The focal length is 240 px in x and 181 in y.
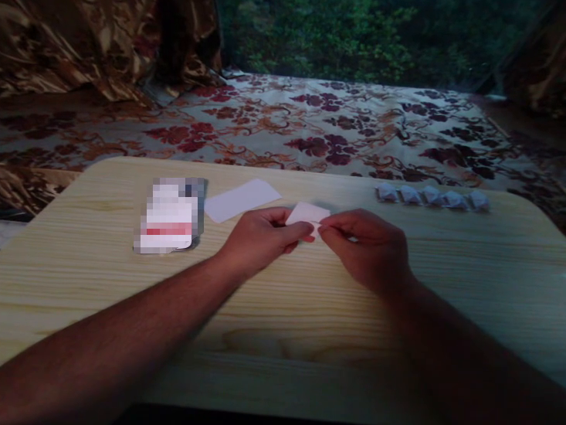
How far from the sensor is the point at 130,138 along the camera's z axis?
741 millimetres

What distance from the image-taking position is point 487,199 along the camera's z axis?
440 mm

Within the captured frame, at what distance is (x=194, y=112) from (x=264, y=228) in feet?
2.773

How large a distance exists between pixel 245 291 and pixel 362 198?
0.870 feet

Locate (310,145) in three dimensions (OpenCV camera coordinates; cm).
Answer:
(9.3, -30.2, 80.1)

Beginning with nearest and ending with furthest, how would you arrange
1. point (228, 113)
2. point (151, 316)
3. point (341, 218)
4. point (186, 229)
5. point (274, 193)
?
1. point (151, 316)
2. point (341, 218)
3. point (186, 229)
4. point (274, 193)
5. point (228, 113)

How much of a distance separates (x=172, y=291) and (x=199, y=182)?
21.4cm

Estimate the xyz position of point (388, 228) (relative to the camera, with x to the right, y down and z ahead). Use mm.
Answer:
(107, 21, 257)

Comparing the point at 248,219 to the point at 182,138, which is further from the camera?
the point at 182,138

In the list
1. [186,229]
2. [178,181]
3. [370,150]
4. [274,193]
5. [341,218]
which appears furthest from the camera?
[370,150]

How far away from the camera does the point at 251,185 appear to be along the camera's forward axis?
0.411m

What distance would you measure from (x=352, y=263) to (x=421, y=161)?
698 mm

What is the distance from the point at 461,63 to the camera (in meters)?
5.091

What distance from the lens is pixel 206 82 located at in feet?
3.190

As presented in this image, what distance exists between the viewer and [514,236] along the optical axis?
40.0cm

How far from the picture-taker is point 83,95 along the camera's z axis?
87.4 centimetres

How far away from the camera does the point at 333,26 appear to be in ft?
8.991

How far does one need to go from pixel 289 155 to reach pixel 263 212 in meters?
0.516

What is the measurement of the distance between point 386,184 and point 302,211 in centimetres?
21.8

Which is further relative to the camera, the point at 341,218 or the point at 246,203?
the point at 246,203

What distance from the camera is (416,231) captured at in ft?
1.253

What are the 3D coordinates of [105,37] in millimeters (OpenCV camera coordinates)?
(-610, -795, 744)

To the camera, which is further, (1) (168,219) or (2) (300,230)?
(1) (168,219)
